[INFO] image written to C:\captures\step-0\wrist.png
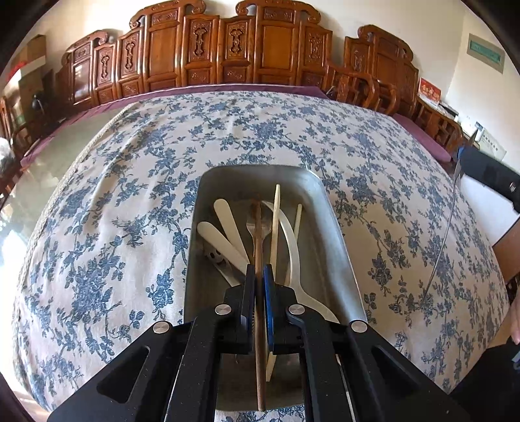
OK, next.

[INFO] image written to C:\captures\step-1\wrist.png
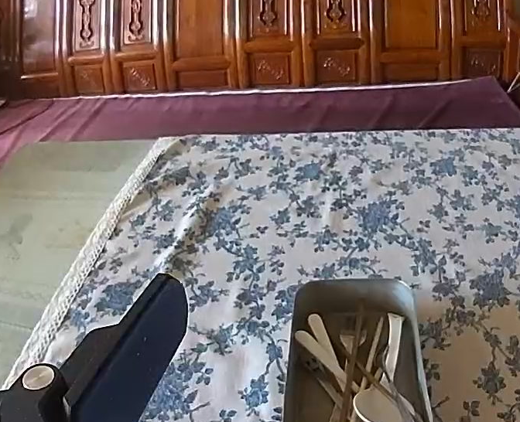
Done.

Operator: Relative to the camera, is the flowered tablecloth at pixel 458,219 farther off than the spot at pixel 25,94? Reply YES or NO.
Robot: NO.
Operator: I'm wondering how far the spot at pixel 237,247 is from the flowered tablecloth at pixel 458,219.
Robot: That's roughly 12.7 inches.
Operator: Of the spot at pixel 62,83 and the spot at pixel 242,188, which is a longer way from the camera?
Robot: I think the spot at pixel 62,83.
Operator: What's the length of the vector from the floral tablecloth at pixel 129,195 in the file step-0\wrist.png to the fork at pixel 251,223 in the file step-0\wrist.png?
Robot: Just about 7.2 inches.
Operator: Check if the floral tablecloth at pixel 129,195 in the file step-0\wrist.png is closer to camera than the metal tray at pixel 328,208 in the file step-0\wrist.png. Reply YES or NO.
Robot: NO.
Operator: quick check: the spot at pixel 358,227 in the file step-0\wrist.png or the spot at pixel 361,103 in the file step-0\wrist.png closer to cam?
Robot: That's the spot at pixel 358,227 in the file step-0\wrist.png.
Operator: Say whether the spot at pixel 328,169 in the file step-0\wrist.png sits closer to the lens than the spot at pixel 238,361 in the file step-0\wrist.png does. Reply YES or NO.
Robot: NO.
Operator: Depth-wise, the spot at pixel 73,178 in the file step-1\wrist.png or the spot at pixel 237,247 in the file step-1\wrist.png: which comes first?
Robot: The spot at pixel 237,247 in the file step-1\wrist.png sits closer.
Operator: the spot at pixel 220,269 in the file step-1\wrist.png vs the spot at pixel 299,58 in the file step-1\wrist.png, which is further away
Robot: Farther: the spot at pixel 299,58 in the file step-1\wrist.png
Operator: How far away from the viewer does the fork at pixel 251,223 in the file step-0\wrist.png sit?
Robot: 8.1 inches or so.
